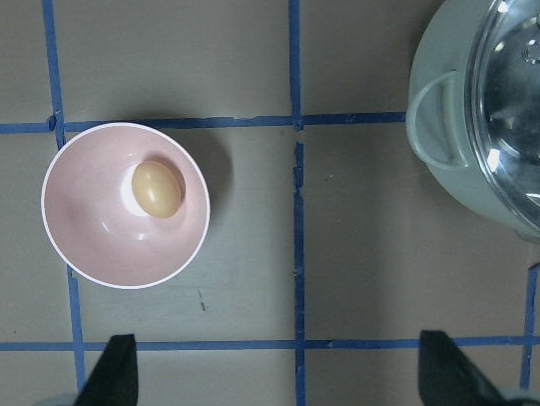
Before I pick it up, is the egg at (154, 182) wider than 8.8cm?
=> Nope.
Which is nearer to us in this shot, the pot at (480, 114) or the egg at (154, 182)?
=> pot
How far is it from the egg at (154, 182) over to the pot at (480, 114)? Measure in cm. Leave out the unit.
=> 28.0
